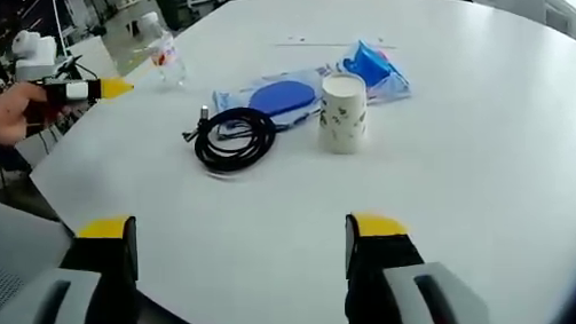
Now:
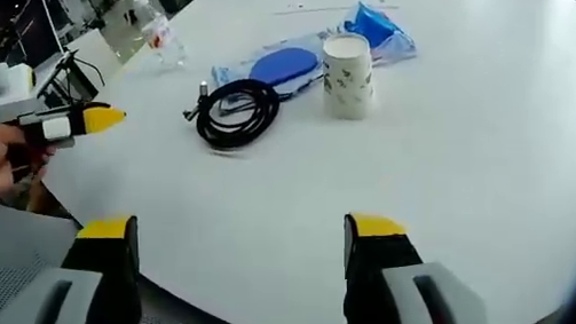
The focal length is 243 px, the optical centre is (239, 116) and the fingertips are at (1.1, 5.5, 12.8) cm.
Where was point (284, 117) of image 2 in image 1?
[279, 147]
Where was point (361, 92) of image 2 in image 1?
[354, 129]
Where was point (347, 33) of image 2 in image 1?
[345, 72]
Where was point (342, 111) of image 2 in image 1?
[336, 146]
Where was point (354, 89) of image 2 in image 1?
[348, 126]
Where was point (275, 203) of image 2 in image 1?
[267, 227]
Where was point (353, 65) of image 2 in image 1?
[348, 104]
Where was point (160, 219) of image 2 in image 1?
[155, 234]
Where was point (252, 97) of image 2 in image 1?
[250, 125]
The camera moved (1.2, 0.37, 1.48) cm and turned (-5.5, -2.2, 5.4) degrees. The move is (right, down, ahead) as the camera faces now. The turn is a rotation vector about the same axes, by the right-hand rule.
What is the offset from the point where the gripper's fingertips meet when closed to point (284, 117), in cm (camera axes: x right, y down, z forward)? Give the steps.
Same point in image 1: (279, 147)
Lens distortion: small
With the camera's turn undone = (279, 147) rotated by (5.5, 2.2, -5.4) degrees = (290, 119)
Disparity in x = 290 - 284 = 6 px, too small to triangulate
Depth ≈ 30.0 cm
Right of the camera ≈ 5.7 cm
Down from the camera ≈ 0.2 cm
Offset = (right, down, depth) - fingertips = (5.7, 0.2, 30.0) - (1.1, 5.5, 12.8) = (4.6, -5.3, 17.2) cm
Between the fingers? no
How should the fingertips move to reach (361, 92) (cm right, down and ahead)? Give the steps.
Same point in image 1: (354, 129)
Lens distortion: too large to triangulate
Depth ≈ 24.1 cm
Right of the camera ≈ 13.4 cm
Down from the camera ≈ -2.6 cm
Offset = (right, down, depth) - fingertips = (13.4, -2.6, 24.1) - (1.1, 5.5, 12.8) = (12.3, -8.1, 11.3) cm
Between the fingers? no
